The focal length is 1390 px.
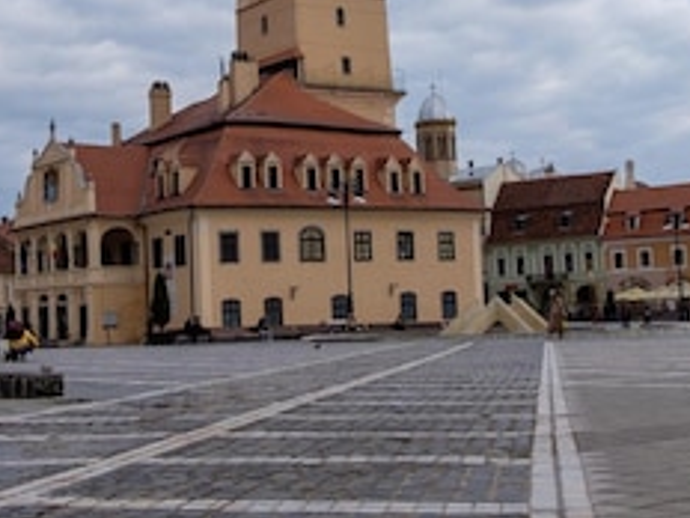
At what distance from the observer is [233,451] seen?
44.7 ft

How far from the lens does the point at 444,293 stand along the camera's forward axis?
71.8 metres

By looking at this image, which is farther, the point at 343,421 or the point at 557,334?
the point at 557,334

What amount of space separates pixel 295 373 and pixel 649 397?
11.6 m

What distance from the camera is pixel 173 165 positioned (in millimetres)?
66934

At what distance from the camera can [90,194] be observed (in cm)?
6806

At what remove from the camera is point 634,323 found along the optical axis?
71.2m

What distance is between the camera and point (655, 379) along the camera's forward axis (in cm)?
2428

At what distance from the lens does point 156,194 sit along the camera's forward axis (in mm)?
68381

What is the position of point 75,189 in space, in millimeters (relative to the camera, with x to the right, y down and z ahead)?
(-13510, -3498, 69241)

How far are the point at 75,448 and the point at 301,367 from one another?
1893 centimetres

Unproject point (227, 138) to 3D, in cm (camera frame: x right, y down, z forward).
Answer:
(-564, -576, 6619)

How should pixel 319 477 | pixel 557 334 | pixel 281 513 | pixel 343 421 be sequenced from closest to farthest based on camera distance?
pixel 281 513 < pixel 319 477 < pixel 343 421 < pixel 557 334

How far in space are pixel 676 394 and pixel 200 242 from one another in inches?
1752

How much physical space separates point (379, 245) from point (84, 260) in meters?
14.6

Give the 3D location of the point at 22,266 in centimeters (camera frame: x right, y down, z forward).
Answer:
(-1742, 40, 7466)

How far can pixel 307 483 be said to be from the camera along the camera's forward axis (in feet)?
35.6

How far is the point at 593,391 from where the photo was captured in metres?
21.5

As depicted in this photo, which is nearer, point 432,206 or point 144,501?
point 144,501

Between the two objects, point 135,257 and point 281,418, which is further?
point 135,257

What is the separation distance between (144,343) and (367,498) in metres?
56.1

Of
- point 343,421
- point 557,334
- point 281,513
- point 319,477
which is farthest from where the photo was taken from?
point 557,334

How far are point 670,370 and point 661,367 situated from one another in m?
1.42
